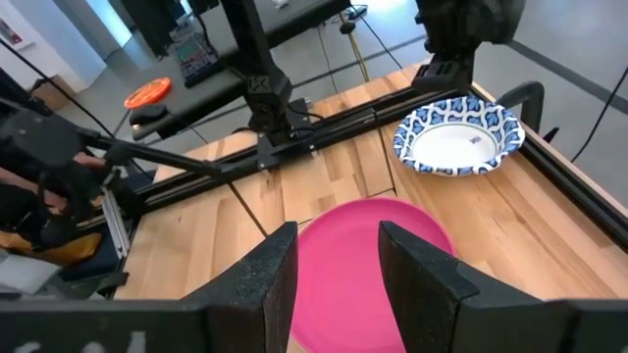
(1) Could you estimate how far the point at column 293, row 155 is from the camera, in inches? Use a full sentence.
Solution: Seen from the camera, the point at column 293, row 155 lies at a depth of 25.0 in.
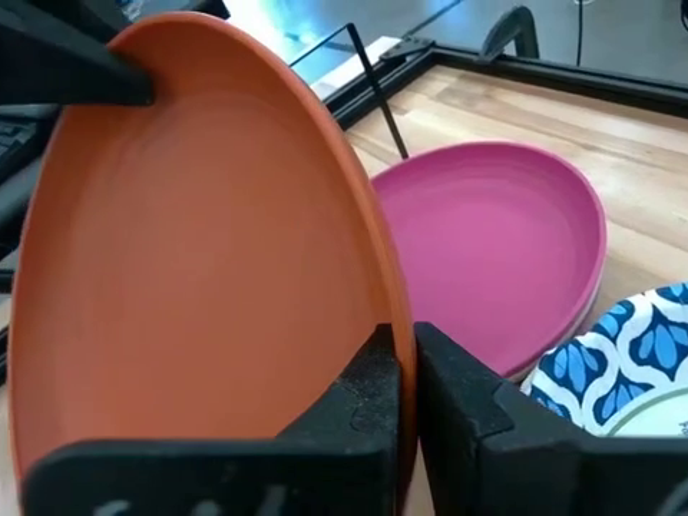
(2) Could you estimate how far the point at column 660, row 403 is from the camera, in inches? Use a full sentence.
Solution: Seen from the camera, the point at column 660, row 403 lies at a depth of 7.8 in.
